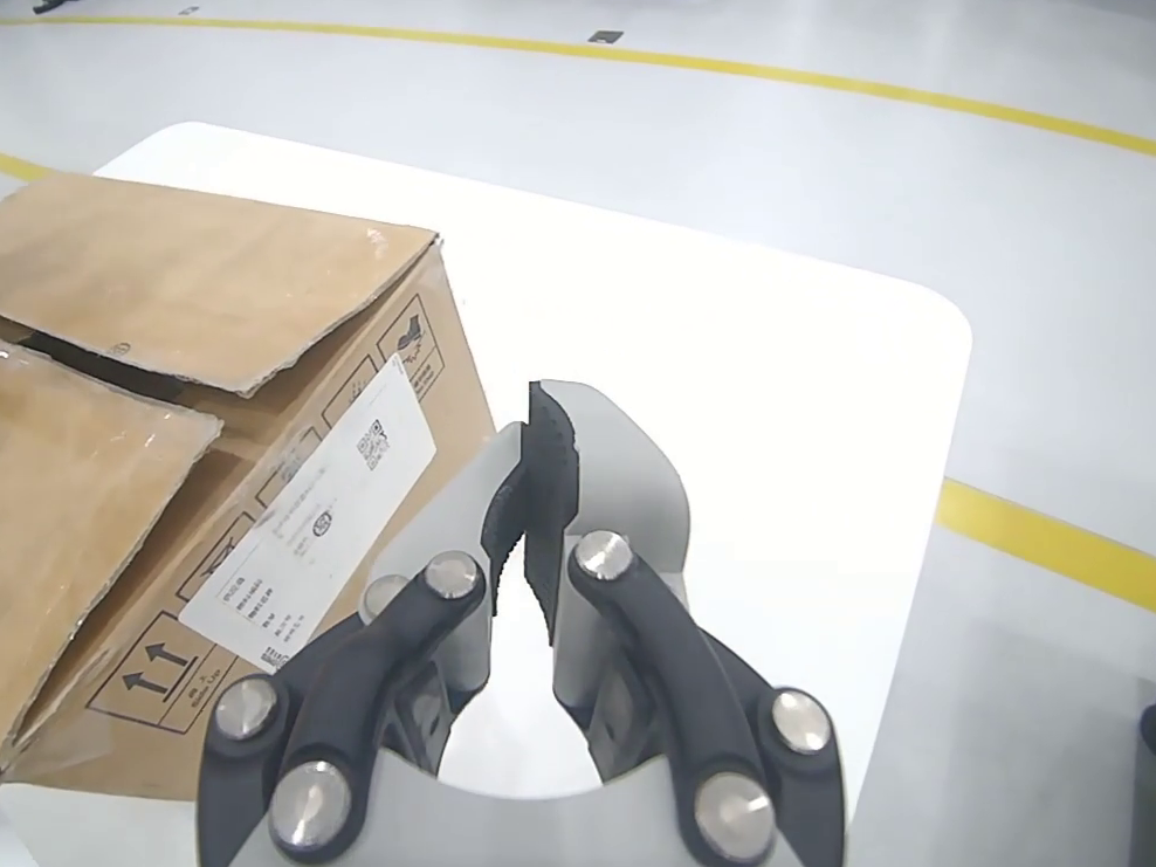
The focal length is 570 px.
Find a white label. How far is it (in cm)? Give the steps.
Position in the image: (309, 520)
Opposite edges: (227, 647), (421, 409)
Size in the image = √((421 − 227)² + (647 − 409)²) = 307 px
Real size ≈ 11.9 cm
Depth = focal length × real size ÷ size in the image = 570 × 11.9 ÷ 307 = 22.1 cm
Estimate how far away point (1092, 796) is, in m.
0.67
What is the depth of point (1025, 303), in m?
1.17
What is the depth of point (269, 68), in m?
2.44
